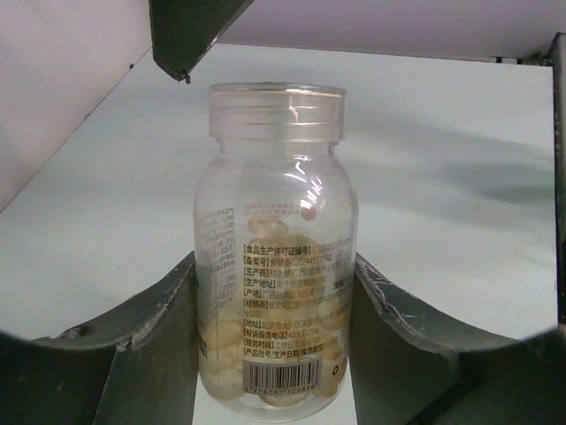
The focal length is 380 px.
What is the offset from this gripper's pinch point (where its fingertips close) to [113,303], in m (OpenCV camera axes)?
(-0.193, 0.085, 0.286)

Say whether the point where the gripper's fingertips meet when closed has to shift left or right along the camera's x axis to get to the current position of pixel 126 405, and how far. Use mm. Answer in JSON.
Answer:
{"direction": "left", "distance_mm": 27}

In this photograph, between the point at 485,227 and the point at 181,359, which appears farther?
the point at 485,227

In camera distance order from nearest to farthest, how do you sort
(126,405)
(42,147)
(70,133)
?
(126,405), (42,147), (70,133)

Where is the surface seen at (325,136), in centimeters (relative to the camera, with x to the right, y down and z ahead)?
(1.1, -2.0, 10.1)

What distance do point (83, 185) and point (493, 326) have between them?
1.815 ft

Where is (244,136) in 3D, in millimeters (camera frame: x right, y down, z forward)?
(-10, -19, 97)

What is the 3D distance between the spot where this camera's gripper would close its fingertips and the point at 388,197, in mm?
342

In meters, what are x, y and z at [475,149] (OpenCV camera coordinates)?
(0.248, -0.082, 0.487)

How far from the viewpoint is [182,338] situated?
4.07 inches

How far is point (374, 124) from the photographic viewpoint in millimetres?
539

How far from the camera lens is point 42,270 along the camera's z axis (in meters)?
0.48

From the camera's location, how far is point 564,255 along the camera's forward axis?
0.39m

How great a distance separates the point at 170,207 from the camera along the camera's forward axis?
506 mm

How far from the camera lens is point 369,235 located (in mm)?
436

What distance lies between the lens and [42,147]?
0.60m

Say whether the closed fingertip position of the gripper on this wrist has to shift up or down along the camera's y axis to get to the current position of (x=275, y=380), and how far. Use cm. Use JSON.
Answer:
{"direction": "down", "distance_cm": 2.7}

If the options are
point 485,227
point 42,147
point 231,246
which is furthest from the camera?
point 42,147

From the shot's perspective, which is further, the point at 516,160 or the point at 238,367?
the point at 516,160

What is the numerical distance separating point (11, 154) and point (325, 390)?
62.7 cm

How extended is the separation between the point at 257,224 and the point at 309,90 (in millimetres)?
36

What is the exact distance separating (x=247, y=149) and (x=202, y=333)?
5.8cm

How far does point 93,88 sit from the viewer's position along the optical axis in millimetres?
673

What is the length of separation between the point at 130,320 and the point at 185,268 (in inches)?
1.55

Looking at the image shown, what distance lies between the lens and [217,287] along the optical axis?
10.4 cm

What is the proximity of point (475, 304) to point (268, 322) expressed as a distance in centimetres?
34.1

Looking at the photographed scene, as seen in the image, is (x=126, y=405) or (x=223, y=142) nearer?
(x=126, y=405)
